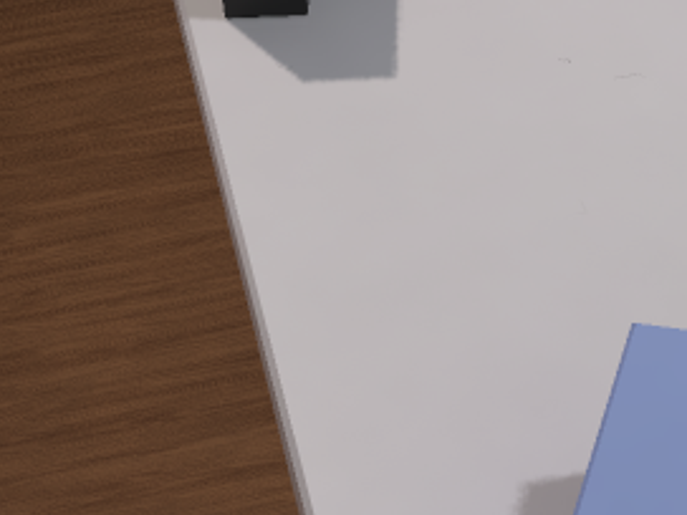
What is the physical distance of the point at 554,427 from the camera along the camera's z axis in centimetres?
49.8

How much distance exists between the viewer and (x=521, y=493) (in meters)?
0.481

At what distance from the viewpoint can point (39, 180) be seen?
1787 mm

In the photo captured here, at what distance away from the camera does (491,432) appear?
49.9 cm

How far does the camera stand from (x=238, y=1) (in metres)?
0.661
